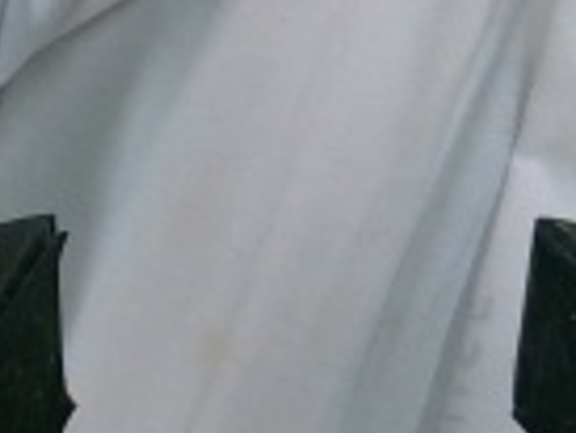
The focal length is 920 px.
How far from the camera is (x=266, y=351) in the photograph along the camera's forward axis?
22.4 cm

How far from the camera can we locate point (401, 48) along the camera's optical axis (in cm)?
22.8

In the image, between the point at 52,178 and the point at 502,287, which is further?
the point at 52,178

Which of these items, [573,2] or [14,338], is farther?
[573,2]

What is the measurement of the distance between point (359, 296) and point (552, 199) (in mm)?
50

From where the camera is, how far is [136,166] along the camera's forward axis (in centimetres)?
23.7

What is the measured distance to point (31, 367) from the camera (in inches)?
3.74

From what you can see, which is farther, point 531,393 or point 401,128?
point 401,128

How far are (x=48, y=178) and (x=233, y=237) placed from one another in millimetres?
53

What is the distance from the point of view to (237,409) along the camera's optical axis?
22.4 cm

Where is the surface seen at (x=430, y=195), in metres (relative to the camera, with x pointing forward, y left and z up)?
(0.221, -0.034, 0.005)

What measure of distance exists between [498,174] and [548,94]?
0.020 metres

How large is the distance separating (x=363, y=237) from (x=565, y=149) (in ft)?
0.166

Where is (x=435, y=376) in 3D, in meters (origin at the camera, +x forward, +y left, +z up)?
(0.199, -0.032, -0.035)

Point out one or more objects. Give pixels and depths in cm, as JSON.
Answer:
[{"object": "white tote bag", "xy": [288, 98], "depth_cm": 23.2}]

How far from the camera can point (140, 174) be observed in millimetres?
237

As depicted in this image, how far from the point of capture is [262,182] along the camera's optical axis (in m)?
0.230

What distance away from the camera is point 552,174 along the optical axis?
0.204 metres
